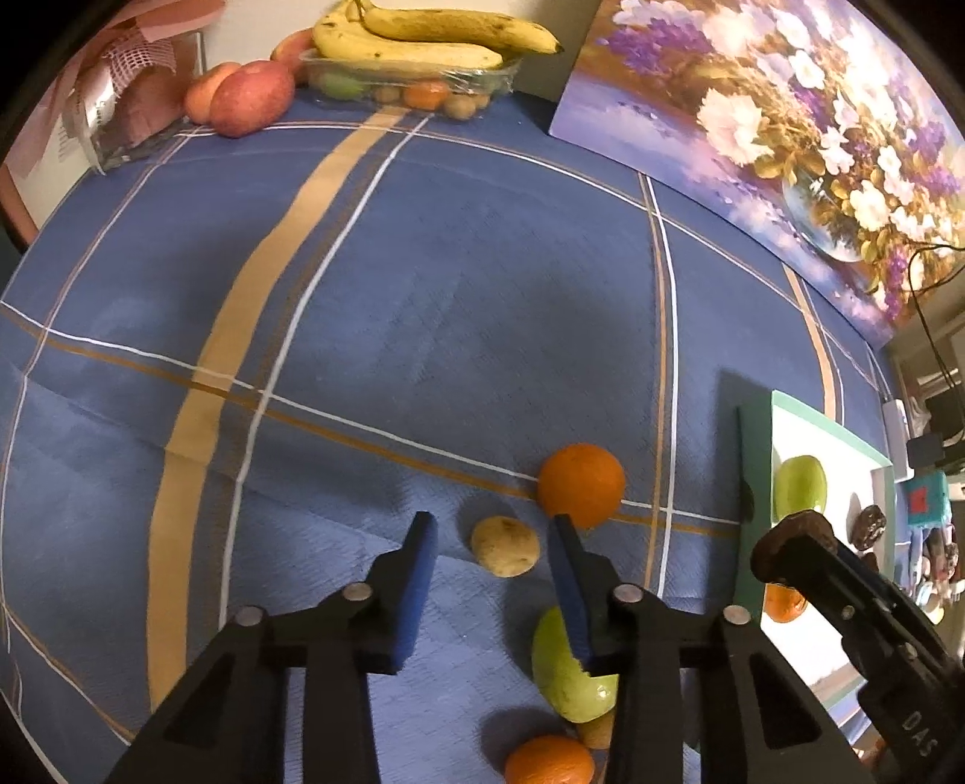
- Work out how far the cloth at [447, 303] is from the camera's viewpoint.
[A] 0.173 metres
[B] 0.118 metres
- A
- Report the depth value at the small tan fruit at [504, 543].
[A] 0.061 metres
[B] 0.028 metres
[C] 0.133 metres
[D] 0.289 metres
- C
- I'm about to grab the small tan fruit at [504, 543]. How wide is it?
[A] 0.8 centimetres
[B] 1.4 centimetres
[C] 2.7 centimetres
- C
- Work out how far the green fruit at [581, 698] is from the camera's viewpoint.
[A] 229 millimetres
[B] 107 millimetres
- B
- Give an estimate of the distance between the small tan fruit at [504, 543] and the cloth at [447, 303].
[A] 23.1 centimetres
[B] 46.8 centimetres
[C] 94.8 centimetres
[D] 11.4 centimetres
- D
